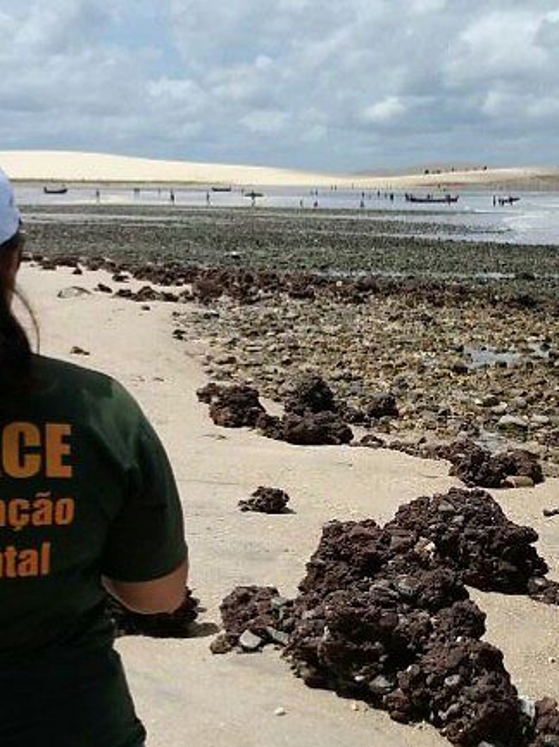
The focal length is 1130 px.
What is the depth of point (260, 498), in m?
7.312
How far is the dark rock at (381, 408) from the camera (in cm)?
1140.6
